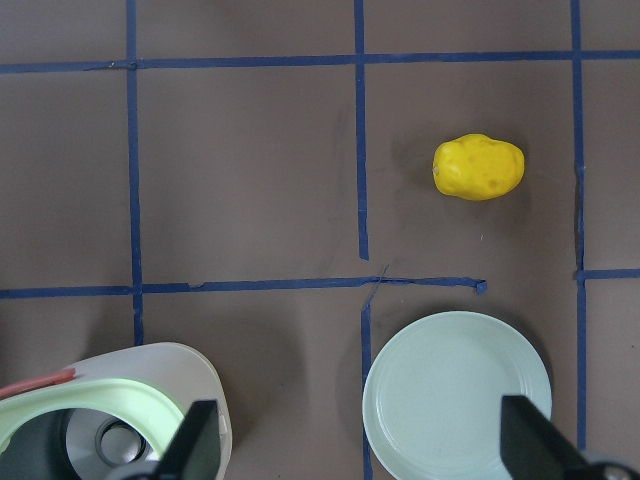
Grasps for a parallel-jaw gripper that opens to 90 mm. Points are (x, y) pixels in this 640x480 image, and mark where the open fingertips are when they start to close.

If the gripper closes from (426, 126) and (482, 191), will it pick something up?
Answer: No

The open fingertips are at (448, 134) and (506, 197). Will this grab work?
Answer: Yes

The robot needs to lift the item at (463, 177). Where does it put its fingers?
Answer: [[466, 209], [482, 129]]

